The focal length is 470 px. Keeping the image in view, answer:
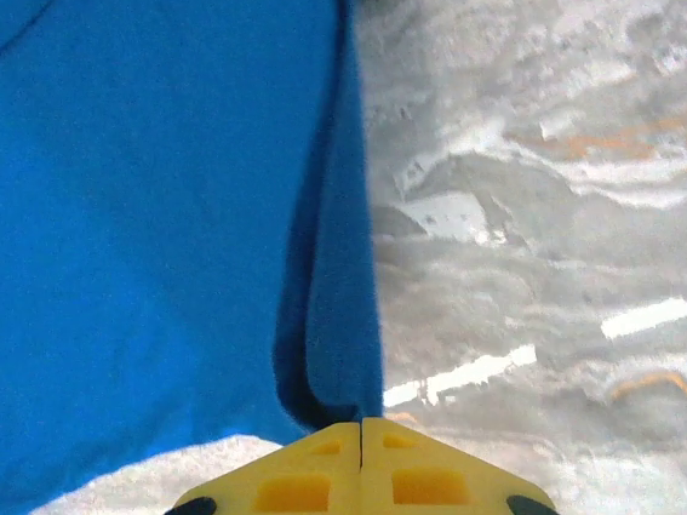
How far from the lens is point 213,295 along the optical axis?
23.0 centimetres

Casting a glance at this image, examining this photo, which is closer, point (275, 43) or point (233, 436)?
point (275, 43)

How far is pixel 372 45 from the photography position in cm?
17.7

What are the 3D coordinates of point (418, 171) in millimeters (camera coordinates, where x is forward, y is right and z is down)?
(185, 29, -34)

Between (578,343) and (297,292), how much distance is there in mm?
119

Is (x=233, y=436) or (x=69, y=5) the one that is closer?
(x=69, y=5)

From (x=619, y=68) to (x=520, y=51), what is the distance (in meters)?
0.033

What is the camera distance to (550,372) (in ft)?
0.629

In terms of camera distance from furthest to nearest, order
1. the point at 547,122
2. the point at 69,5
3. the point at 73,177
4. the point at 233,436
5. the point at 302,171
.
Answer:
the point at 233,436 > the point at 73,177 > the point at 69,5 > the point at 302,171 > the point at 547,122

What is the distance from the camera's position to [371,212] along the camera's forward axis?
0.196 metres

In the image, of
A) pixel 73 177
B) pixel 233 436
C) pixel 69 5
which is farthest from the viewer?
pixel 233 436

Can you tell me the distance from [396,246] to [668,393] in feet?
0.396

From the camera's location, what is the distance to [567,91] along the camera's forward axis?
0.527 feet

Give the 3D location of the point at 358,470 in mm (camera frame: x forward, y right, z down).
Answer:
(71, 2, 32)

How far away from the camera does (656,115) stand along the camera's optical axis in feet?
0.507

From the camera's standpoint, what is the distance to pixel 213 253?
223 mm

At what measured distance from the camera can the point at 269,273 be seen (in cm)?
21.6

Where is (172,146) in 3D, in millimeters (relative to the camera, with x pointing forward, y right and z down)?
(211, -75, -49)

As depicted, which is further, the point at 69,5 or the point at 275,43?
the point at 69,5

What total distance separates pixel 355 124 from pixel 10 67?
6.82 inches

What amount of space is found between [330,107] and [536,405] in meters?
0.149

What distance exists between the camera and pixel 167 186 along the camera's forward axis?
0.218m

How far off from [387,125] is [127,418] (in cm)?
22.4
